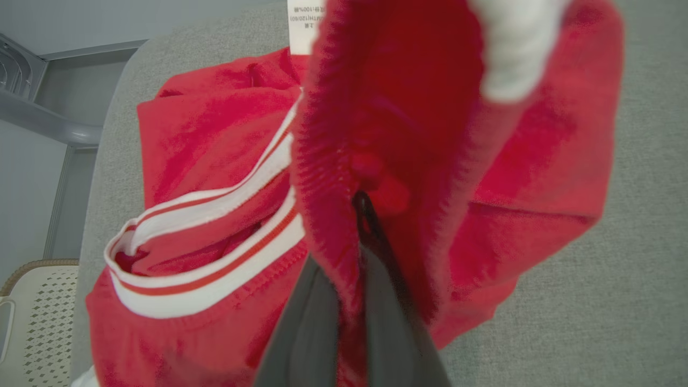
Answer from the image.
Query: Looking at this photo, is the spot at column 93, row 262 or the garment at column 215, row 135 farther from where the picture was taken?
A) the garment at column 215, row 135
B) the spot at column 93, row 262
Result: B
Query: Tell me: the spot at column 491, row 346 or the spot at column 231, row 40, which is nearer the camera?
A) the spot at column 491, row 346
B) the spot at column 231, row 40
Result: A
Query: Quick sanity check: the spot at column 573, row 276 more than 300 millimeters out from the camera?
A) Yes
B) No
Result: B
Query: What's the camera's distance to the spot at column 198, row 74?
A) 218 millimeters
B) 153 millimeters
C) 310 millimeters
D) 441 millimeters
Result: B
Query: Compute the depth of the spot at column 229, row 165 in camera coordinates.
A) 136 millimeters
B) 86 millimeters
Result: A
Query: Any idea how far the spot at column 191, row 131 is from the garment at column 215, row 135?
A) 26 millimeters
B) 51 millimeters
C) 99 millimeters
D) 13 millimeters
Result: D
Query: Camera distance of the spot at column 191, row 131?
A) 144 millimeters
B) 287 millimeters
C) 575 millimeters
Result: A
